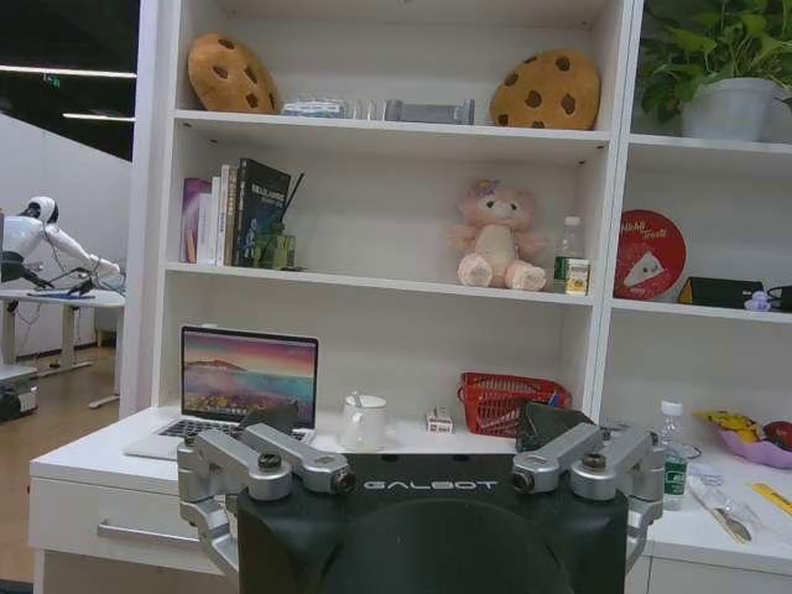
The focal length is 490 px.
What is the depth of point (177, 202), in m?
1.144
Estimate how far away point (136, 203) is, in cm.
135.1
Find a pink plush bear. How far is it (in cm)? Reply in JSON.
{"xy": [496, 240], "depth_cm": 115.0}
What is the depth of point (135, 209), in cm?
136.2
